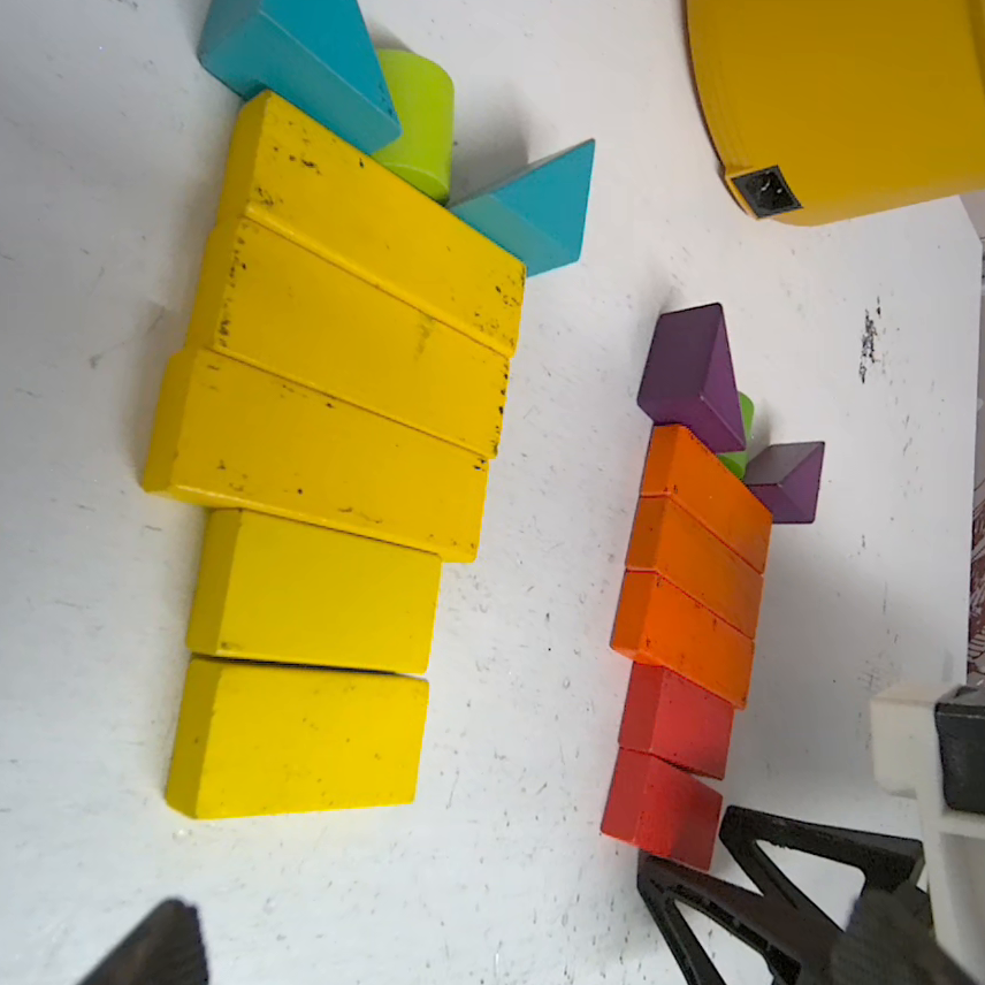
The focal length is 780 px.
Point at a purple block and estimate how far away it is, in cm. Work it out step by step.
Location: (688, 389)
Opposite edges: (672, 312), (694, 433)
Size in pixels = sqrt((694 - 672)**2 + (433 - 312)**2) = 123 px
True size ~ 4.8 cm
Distance from the camera = focal length * true size / size in pixels = 780 * 4.8 / 123 = 30.4 cm
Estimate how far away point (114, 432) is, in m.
0.17
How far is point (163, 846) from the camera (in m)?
0.17
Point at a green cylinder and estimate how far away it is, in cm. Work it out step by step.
Location: (420, 154)
Opposite edges: (412, 184), (417, 56)
Size in pixels = sqrt((417 - 412)**2 + (184 - 56)**2) = 128 px
True size ~ 3.2 cm
Distance from the camera = focal length * true size / size in pixels = 780 * 3.2 / 128 = 19.5 cm
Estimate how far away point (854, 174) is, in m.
0.33
